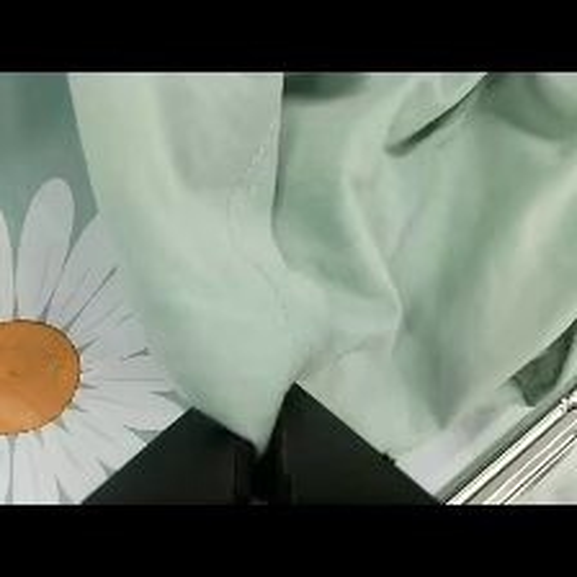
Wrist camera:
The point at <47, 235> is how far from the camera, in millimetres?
183 millimetres

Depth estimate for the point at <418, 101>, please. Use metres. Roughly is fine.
0.23 metres

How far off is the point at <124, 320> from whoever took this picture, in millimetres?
203 millimetres

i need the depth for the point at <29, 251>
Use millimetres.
182 millimetres

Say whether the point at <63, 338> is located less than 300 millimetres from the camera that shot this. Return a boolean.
true

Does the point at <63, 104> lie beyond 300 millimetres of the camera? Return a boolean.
false

